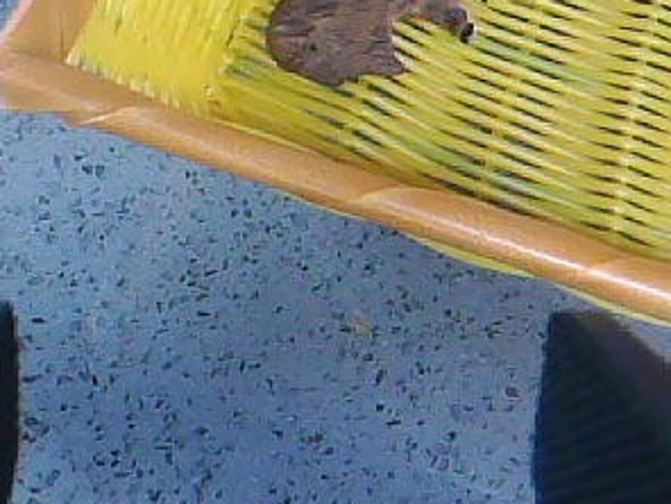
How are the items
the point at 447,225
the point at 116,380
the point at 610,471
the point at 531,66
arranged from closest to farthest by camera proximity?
the point at 610,471 < the point at 447,225 < the point at 116,380 < the point at 531,66

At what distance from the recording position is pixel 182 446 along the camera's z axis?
0.27 metres

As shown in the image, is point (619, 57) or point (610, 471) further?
point (619, 57)

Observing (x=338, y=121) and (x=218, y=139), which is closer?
(x=218, y=139)

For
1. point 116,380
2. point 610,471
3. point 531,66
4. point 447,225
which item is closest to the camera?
point 610,471

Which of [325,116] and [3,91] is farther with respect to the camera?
[325,116]

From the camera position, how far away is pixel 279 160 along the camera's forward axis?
0.731 ft

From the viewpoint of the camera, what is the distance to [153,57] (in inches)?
10.42

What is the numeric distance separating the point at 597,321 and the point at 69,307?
19.4 cm

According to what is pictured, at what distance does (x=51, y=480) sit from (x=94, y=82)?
98 mm

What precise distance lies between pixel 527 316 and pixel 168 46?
114 mm

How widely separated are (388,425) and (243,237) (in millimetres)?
61

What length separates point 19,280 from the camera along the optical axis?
0.938ft

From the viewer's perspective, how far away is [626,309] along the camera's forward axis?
218 mm

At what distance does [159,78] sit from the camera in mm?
268

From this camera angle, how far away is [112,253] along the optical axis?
290 millimetres

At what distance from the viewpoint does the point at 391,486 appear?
0.897 feet

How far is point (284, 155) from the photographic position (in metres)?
0.22

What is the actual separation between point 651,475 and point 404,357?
0.19 m

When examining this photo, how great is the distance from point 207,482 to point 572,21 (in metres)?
0.16

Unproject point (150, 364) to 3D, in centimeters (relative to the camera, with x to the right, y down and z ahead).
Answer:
(-4.6, 2.7, 28.0)

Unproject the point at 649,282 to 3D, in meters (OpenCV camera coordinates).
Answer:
(0.058, 0.005, 0.212)

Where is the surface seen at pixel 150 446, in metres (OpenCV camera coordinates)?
(-0.044, 0.046, 0.273)
